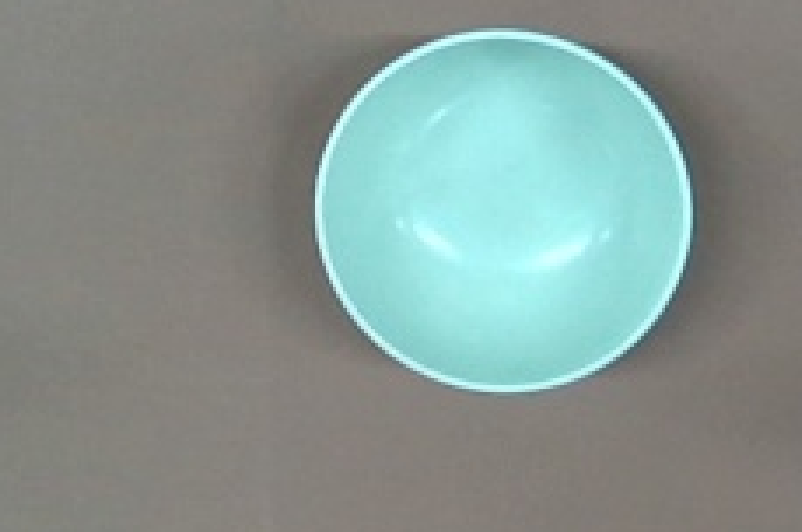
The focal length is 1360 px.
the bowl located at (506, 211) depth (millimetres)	533
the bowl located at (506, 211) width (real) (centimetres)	14
